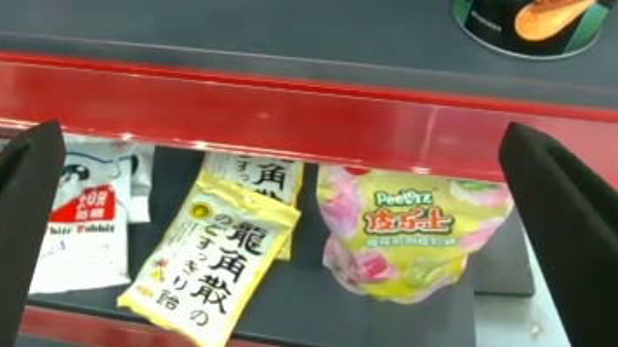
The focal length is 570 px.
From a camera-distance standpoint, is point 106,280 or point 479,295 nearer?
point 106,280

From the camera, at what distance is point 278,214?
0.687 metres

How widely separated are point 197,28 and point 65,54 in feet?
0.212

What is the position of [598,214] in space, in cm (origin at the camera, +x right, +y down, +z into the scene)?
(4.8, 0.7, 10.2)

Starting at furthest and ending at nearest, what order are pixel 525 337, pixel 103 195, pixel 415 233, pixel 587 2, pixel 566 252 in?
pixel 525 337 > pixel 103 195 > pixel 415 233 > pixel 587 2 > pixel 566 252

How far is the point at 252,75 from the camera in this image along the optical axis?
10.10 inches

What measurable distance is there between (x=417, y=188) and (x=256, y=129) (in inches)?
11.44

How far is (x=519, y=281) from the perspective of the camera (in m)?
1.255

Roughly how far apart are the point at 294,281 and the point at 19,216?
59.2 centimetres

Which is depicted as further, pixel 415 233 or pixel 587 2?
pixel 415 233

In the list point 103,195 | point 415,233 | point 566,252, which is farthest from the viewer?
point 103,195

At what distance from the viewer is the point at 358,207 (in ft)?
1.800

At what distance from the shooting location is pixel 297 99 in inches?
10.03

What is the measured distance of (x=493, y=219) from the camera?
546mm

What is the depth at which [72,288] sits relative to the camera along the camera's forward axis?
2.055 feet

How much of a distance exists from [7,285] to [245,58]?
0.182 meters

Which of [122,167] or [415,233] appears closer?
[415,233]

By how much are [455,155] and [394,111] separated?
0.118ft

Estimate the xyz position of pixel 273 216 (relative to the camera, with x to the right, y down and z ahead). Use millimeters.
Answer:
(-45, 51, 686)

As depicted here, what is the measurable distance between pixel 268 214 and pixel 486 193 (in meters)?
0.267

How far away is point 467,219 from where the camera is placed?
0.546 meters

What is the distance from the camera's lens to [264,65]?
256 millimetres

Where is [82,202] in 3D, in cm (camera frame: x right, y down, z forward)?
(-27.9, 3.6, 67.0)
